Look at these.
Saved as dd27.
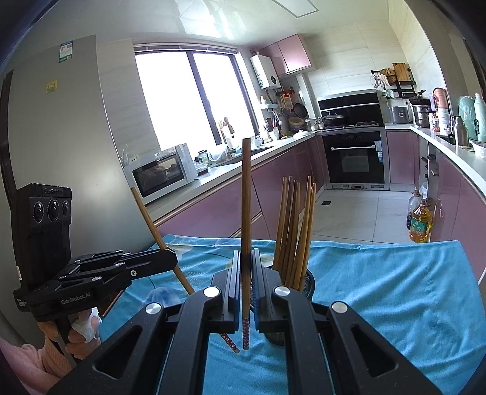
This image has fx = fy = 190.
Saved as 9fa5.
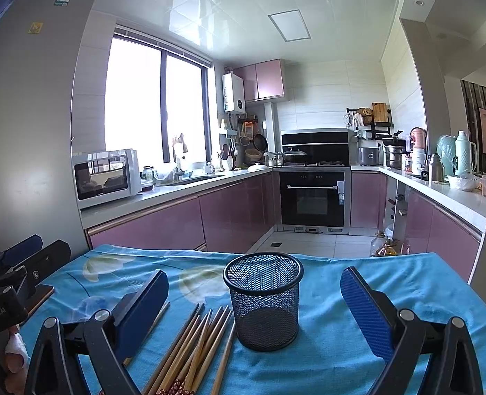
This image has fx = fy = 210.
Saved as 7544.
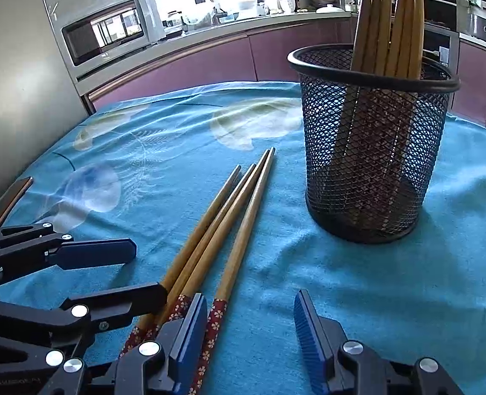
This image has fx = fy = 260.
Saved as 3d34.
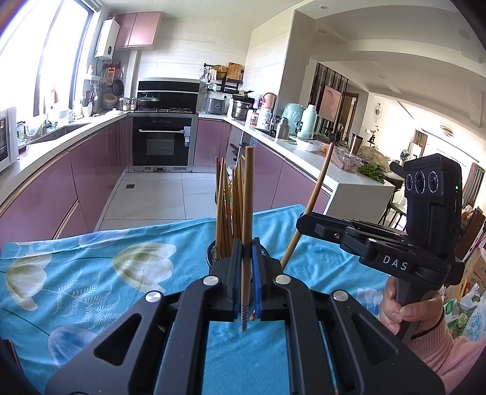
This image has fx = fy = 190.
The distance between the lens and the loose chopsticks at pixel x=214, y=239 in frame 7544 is 15.0 cm.
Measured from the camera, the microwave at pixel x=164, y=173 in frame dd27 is 96.2 cm away.
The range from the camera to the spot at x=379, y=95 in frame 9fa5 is 208.7 cm.
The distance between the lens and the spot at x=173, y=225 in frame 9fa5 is 104.2 cm.
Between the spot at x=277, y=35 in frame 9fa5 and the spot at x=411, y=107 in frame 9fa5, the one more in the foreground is the spot at x=411, y=107 in frame 9fa5.
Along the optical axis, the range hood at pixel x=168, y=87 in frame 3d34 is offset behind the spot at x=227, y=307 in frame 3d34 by 199.1 cm.
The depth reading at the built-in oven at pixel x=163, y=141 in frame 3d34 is 205.0 cm.
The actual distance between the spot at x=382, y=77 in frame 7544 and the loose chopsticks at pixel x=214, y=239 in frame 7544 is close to 12.0 cm.
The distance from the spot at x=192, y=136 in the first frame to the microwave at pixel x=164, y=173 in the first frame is 82.6 cm.
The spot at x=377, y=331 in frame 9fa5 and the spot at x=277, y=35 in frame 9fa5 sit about 246.7 cm from each other.
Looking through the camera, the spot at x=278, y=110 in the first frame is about 227.8 cm away.
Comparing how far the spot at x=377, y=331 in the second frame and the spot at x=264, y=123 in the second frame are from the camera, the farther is the spot at x=264, y=123 in the second frame.
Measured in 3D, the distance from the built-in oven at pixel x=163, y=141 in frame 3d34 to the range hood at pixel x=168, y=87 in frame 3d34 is 80.4 cm.
